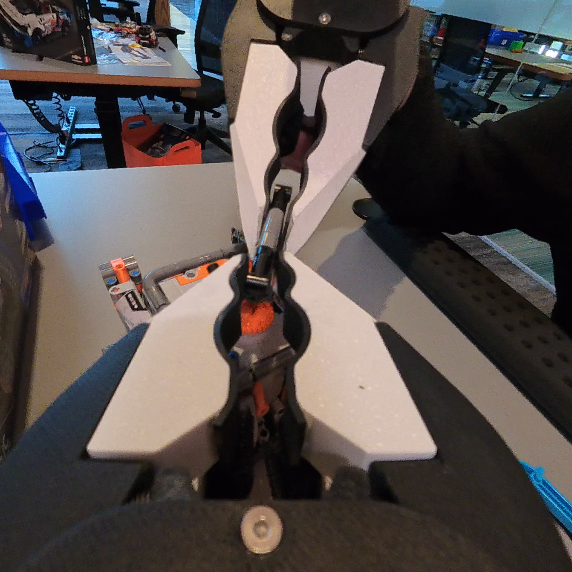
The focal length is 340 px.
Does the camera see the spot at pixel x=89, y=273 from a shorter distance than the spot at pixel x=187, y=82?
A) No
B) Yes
B) Yes
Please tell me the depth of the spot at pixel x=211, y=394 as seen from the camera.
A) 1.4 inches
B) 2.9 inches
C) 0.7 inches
B) 2.9 inches
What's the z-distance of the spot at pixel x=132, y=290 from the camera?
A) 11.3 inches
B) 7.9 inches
B) 7.9 inches
